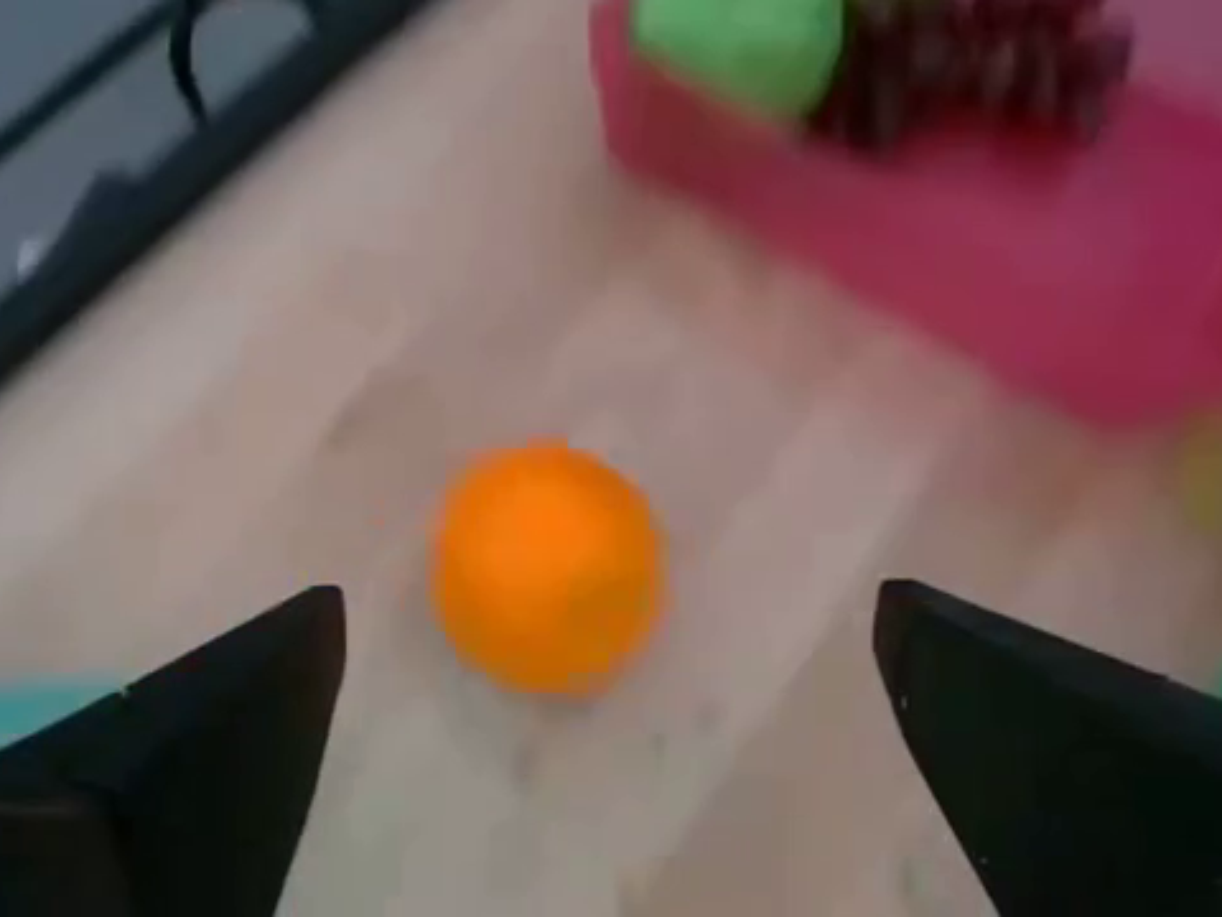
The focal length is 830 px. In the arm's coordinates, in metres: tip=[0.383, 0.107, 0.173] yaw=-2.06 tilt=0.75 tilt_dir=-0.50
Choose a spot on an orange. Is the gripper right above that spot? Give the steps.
Orange: at (546, 551)
Spot straight below the gripper: (563, 735)
Gap right in the image ≈ -0.006 m
Gap up in the image ≈ 0.043 m
Image right, in the arm's axes = (cos(yaw), sin(yaw)) = (cos(-2.06), sin(-2.06)) = (-0.470, -0.883)
Image up, in the arm's axes = (-sin(yaw), cos(yaw)) = (0.883, -0.470)
Move = gap right · image right + gap up · image up = -0.006 · (-0.470, -0.883) + 0.043 · (0.883, -0.470) = (0.041, -0.015) m
New position = tip + move = (0.383, 0.107) + (0.041, -0.015) = (0.424, 0.092) m
Length of the move = √(0.041² + (-0.015)²) = 0.044 m
Lined up (within 0.02 m)? 0.044 ≥ 0.02, so no
